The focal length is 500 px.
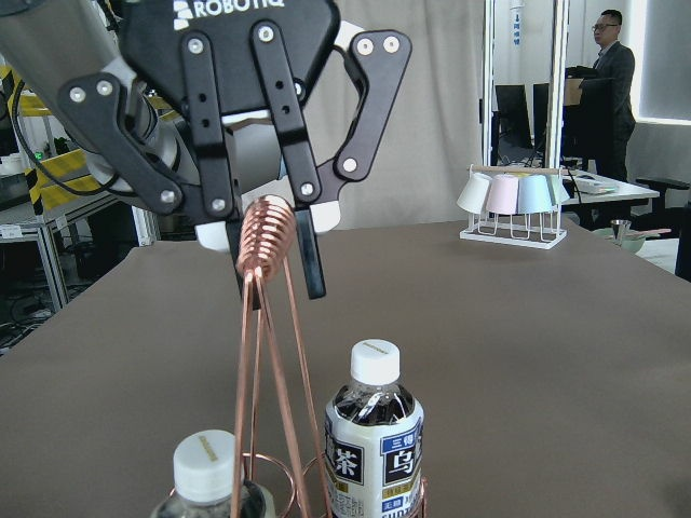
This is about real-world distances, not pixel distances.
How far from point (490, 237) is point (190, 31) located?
113.1 centimetres

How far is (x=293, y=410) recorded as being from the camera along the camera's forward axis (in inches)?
24.40

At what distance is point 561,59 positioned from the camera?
131.2 cm

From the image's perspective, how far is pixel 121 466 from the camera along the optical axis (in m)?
0.543

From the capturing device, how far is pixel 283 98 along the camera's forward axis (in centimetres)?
19.4

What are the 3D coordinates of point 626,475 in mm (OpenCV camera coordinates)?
(271, 211, 481)

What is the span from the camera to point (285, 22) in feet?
0.632

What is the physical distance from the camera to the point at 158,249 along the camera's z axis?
4.587 feet

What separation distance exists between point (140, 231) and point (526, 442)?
1.300m

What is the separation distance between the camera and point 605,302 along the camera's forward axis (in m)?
0.855

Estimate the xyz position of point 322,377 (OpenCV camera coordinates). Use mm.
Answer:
(-34, 166, 692)

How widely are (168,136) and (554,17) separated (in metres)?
1.274

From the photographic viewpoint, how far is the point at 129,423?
0.618m

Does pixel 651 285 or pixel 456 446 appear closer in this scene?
pixel 456 446

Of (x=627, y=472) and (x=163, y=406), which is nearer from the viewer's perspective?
(x=627, y=472)

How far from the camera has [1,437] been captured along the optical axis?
0.609 meters

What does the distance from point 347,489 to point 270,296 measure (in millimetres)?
692

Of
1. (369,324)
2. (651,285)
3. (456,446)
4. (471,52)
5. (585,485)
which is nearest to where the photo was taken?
(585,485)

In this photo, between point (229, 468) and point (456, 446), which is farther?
point (456, 446)

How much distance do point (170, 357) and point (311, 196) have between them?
65.7 centimetres

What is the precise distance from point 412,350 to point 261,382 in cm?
22.7

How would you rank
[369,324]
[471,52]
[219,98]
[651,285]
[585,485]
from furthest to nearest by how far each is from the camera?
[471,52]
[651,285]
[369,324]
[585,485]
[219,98]

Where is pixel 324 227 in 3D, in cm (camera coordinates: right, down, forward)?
(-0.9, -1.3, 20.9)
